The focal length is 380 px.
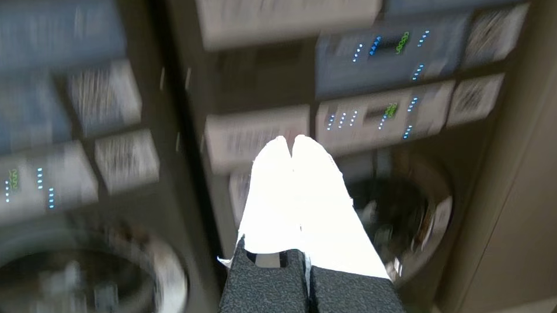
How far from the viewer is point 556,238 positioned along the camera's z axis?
1235mm

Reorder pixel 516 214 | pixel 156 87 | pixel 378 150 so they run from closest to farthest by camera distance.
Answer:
pixel 156 87
pixel 378 150
pixel 516 214

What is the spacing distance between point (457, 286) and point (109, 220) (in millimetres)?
1122

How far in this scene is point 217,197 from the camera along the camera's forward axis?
79.8 cm

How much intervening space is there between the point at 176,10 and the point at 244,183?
1.118ft

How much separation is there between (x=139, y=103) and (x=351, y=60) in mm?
368

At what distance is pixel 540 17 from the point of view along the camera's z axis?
2.383 feet

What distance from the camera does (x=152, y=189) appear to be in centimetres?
75.3

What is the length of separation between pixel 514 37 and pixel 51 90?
817mm

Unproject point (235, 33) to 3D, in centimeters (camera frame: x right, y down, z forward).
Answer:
(-6.9, -19.1, 58.8)

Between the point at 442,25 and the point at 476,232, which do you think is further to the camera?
the point at 476,232

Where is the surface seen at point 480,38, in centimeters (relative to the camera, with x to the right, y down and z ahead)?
(36.4, -21.4, 71.1)

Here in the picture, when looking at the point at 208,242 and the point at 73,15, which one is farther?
the point at 208,242

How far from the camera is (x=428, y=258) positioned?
3.656 ft

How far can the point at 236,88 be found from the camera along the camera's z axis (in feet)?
2.13

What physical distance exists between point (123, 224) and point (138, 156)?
7.01 inches

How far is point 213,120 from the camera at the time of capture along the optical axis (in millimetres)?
684

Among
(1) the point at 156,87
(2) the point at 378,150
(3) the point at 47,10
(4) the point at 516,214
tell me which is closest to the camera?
(3) the point at 47,10

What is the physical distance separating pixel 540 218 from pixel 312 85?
90.2 centimetres

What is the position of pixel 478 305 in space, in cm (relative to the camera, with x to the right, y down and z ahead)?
(71.9, 53.8, 139.8)

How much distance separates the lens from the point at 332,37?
62.6cm

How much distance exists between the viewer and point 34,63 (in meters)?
0.54
